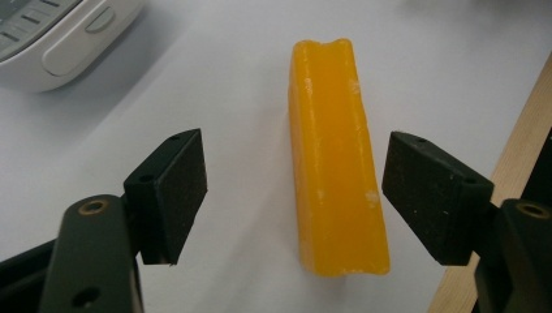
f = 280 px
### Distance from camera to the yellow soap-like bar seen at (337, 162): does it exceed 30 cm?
Nope

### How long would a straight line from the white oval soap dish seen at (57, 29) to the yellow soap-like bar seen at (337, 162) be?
16.3 cm

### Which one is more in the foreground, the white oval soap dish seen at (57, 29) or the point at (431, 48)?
The white oval soap dish seen at (57, 29)

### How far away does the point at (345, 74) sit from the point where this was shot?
13.4 cm

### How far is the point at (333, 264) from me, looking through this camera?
10.8 cm

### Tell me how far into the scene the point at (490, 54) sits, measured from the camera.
22.1 cm

